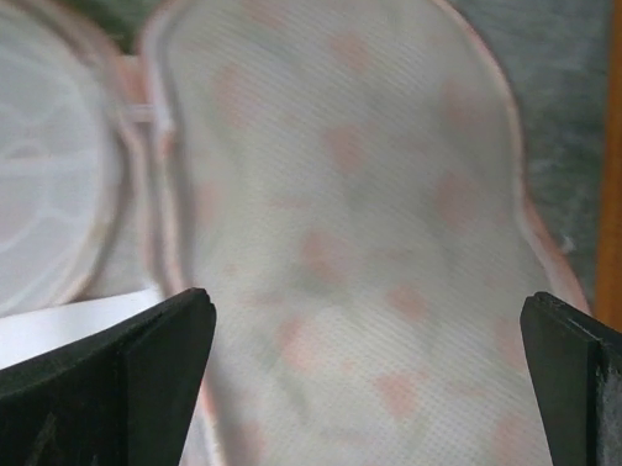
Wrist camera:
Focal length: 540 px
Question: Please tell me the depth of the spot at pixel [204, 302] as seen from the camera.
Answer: Around 14.8 centimetres.

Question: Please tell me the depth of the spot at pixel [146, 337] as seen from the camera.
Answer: Around 11.4 centimetres.

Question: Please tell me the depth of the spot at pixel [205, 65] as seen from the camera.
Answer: Around 27.4 centimetres.

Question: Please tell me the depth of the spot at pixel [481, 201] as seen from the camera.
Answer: Around 26.7 centimetres.

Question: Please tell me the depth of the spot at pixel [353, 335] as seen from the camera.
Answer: Around 26.4 centimetres.

